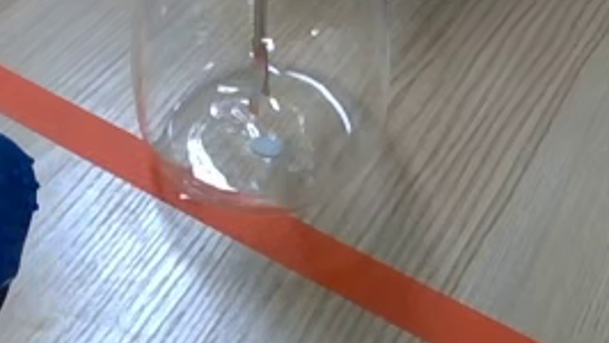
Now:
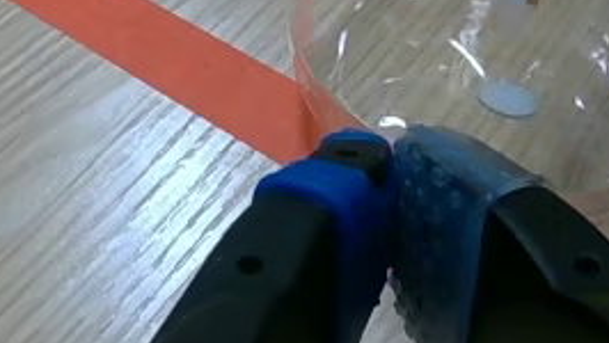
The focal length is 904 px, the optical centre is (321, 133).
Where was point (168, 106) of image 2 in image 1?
[78, 159]
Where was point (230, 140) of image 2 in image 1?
[112, 176]
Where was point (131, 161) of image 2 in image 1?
[58, 190]
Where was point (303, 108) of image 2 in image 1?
[152, 156]
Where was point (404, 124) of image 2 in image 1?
[207, 162]
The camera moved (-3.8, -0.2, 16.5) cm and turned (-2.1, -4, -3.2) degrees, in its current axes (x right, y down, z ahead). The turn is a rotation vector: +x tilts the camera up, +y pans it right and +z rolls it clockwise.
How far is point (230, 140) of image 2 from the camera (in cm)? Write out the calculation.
Same point in image 1: (112, 176)
Lens distortion: small
With the camera's turn undone = (112, 176) rotated by (2.1, 4, 3.2) degrees = (177, 133)
Parallax in x = 177 - 230 = -53 px
Pixels from centre = 177 - 321 = -144 px
Depth = (focal length * move right - pixels from centre * move ahead) / parallax = (904 * (-3.8) - (-144) * 16.5) / (-53) = (-3435.2 - (-2376)) / (-53) = -1059.2 / (-53) = 20.0 cm
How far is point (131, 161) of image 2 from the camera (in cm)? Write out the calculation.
Same point in image 1: (58, 190)
Lens distortion: small
With the camera's turn undone = (58, 190) rotated by (2.1, 4, 3.2) degrees = (124, 143)
Parallax in y = 143 - 161 = -18 px
Pixels from centre = 143 - 133 = 10 px
Depth = (focal length * move down - pixels from centre * move ahead) / parallax = (904 * (-0.2) - 10 * 16.5) / (-18) = (-180.8 - 165) / (-18) = -345.8 / (-18) = 19.2 cm
